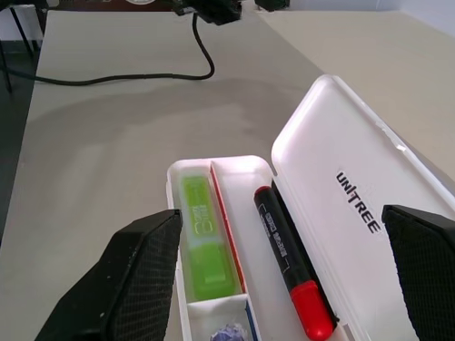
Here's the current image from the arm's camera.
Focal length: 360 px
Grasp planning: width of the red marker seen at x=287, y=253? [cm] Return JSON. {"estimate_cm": 1.6}
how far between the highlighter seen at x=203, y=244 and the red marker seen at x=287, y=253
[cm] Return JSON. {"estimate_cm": 5.6}
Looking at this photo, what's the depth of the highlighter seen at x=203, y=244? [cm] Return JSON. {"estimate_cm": 24.1}
